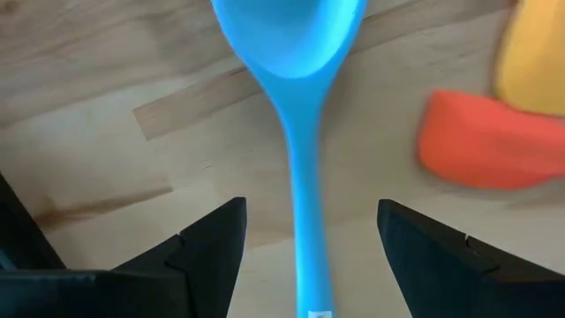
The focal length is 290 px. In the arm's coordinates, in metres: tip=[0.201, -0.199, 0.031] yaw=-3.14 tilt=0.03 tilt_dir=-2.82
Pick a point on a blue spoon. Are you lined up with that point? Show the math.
Blue spoon: at (296, 115)
Where the gripper would land: (305, 185)
Gap right in the picture ≈ -0.005 m
Gap up in the picture ≈ 0.033 m
Picture right, in the arm's axes = (cos(yaw), sin(yaw)) = (cos(-3.14), sin(-3.14)) = (-1.000, -0.002)
Picture up, in the arm's axes = (-sin(yaw), cos(yaw)) = (0.002, -1.000)
Move = gap right · picture right + gap up · picture up = -0.005 · (-1.000, -0.002) + 0.033 · (0.002, -1.000) = (0.005, -0.033) m
New position = tip + move = (0.201, -0.199) + (0.005, -0.033) = (0.206, -0.232) m
Distance to move = √(0.005² + (-0.033)²) = 0.033 m
Lined up (within 0.02 m)? 0.033 ≥ 0.02, so no
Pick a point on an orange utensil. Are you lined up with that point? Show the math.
Orange utensil: at (481, 141)
Where the gripper would land: (305, 185)
Gap right in the picture ≈ 0.079 m
Gap up in the picture ≈ 0.020 m
Picture right, in the arm's axes = (cos(yaw), sin(yaw)) = (cos(-3.14), sin(-3.14)) = (-1.000, -0.002)
Picture up, in the arm's axes = (-sin(yaw), cos(yaw)) = (0.002, -1.000)
Move = gap right · picture right + gap up · picture up = 0.079 · (-1.000, -0.002) + 0.020 · (0.002, -1.000) = (-0.079, -0.020) m
New position = tip + move = (0.201, -0.199) + (-0.079, -0.020) = (0.122, -0.219) m
Distance to move = √((-0.079)² + (-0.020)²) = 0.081 m
Lined up (within 0.02 m)? 0.081 ≥ 0.02, so no
